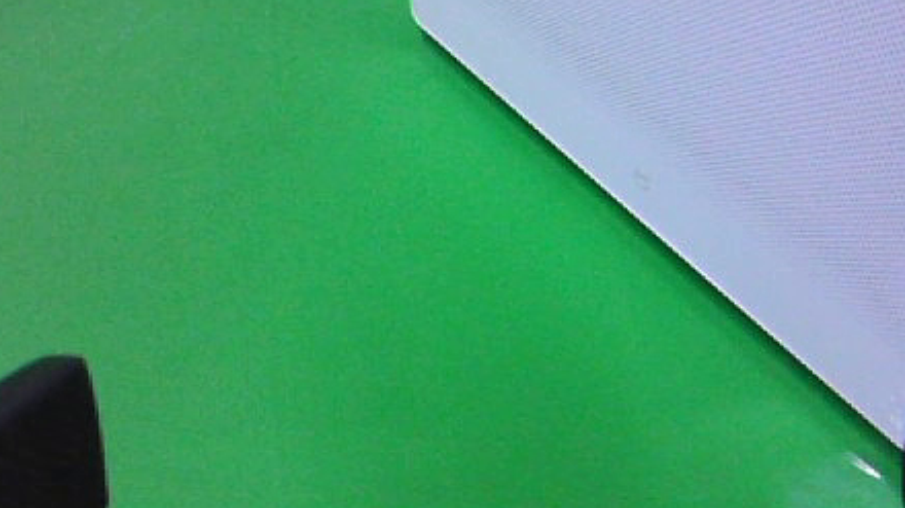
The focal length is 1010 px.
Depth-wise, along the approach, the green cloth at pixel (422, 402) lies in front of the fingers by 24 cm.
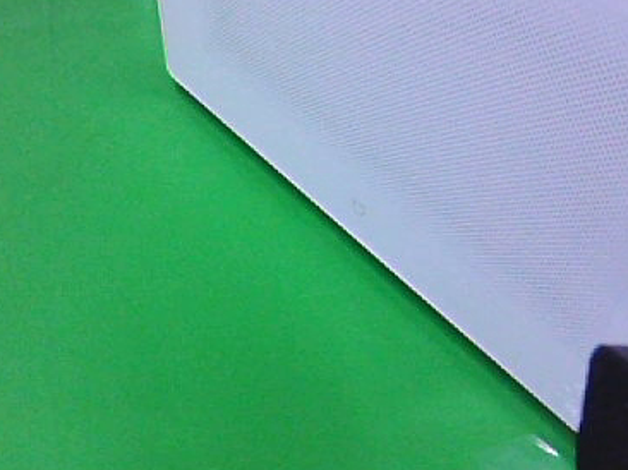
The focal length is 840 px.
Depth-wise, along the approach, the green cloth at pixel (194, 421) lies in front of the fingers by 23 cm.
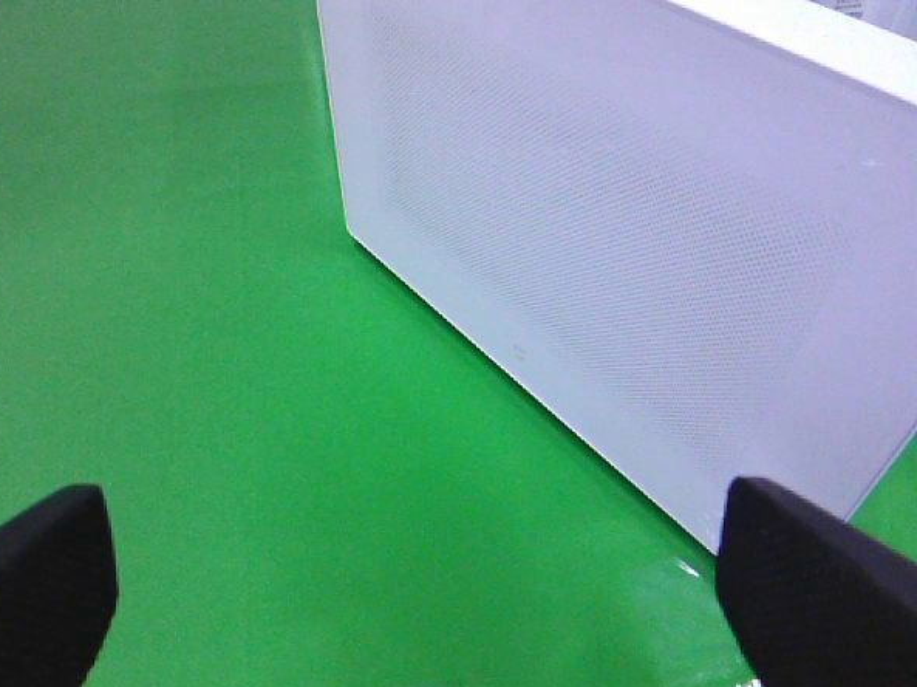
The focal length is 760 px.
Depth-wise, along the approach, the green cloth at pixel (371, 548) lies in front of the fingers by 23 cm.
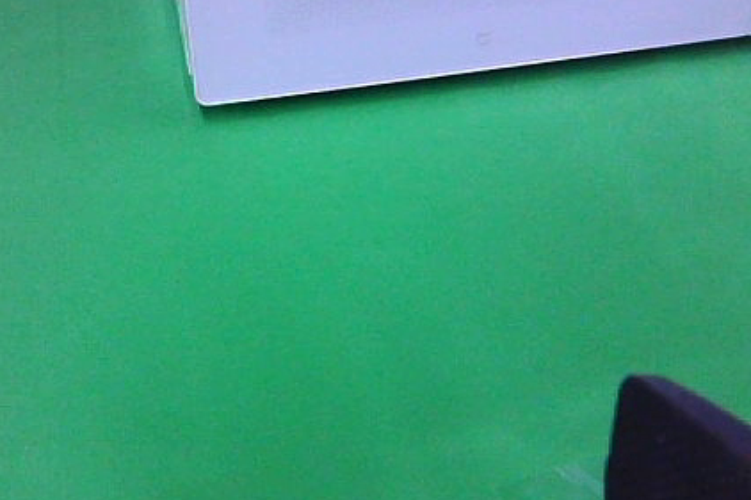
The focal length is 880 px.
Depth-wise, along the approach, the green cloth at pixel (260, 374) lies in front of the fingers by 26 cm.
